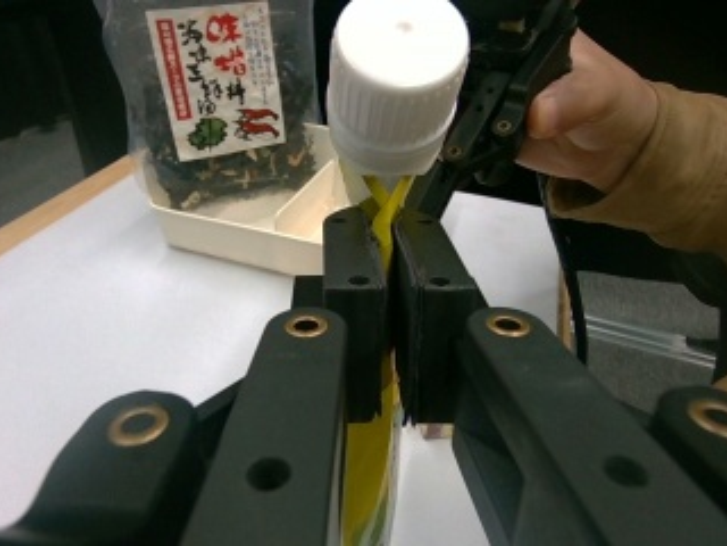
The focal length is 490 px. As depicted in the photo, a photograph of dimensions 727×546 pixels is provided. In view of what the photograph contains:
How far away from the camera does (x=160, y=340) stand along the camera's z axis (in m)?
0.379

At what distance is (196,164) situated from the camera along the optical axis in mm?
444

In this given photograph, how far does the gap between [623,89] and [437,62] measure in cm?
20.5

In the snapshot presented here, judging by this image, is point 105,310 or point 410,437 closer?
point 410,437

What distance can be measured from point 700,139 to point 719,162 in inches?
0.78

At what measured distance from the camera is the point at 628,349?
1.336 m

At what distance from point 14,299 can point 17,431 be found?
150mm

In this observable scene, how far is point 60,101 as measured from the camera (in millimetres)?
2384

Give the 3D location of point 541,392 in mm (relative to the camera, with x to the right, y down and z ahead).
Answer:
(22, 15, 63)

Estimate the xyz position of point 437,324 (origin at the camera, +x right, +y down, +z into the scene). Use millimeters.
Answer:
(13, 9, 85)

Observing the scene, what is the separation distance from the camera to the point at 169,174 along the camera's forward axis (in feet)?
1.447

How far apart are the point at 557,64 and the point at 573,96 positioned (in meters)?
0.015

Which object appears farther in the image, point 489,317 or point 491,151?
point 491,151

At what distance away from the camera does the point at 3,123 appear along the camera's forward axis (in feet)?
7.001

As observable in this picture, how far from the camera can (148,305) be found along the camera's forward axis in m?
0.411

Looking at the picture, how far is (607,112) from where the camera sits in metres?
0.243

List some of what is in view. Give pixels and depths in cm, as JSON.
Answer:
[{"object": "cap", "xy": [394, 85], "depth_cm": 8.3}]

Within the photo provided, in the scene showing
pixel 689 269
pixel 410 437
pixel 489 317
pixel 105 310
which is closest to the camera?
pixel 489 317
